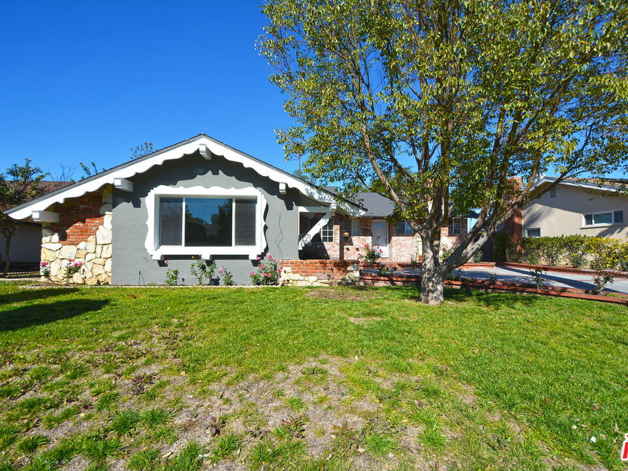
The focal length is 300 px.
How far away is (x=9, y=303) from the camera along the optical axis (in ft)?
21.1

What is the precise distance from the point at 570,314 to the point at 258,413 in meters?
6.81

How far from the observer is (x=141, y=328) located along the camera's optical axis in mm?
4990

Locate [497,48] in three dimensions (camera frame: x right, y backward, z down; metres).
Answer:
(3.10, -5.02, -3.16)

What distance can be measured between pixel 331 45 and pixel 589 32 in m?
4.76

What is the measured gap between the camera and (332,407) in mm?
2879

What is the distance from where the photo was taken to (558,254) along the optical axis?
48.0 feet

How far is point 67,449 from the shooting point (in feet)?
7.65

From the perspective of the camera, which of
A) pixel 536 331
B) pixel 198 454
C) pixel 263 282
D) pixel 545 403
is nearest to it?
pixel 198 454

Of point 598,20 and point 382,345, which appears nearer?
point 382,345

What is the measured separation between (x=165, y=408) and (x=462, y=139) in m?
6.18

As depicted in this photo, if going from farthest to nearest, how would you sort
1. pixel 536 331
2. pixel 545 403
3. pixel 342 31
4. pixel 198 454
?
pixel 342 31 > pixel 536 331 > pixel 545 403 > pixel 198 454

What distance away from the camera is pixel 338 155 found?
7.08m

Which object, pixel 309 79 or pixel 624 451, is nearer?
pixel 624 451

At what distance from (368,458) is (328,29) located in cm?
794

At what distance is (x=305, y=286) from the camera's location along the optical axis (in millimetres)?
9134

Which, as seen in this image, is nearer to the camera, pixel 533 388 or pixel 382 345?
pixel 533 388

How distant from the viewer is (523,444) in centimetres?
239

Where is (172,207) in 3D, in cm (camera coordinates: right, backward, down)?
(-429, -931, -84)

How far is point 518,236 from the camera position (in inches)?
715

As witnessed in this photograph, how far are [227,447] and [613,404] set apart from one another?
12.0 feet

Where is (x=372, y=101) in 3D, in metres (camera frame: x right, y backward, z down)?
(1.27, -6.50, -2.89)

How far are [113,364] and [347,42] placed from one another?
764cm
